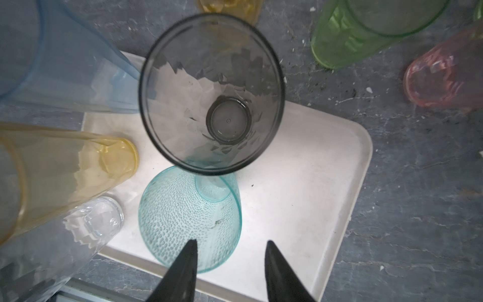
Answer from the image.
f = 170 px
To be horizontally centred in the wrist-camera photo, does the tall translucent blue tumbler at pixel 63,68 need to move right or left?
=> Right.
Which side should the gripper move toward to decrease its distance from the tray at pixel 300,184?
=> Right.
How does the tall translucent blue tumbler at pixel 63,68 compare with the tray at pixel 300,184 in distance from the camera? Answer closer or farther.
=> Closer.
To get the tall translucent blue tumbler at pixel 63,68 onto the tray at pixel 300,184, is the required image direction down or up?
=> Down.
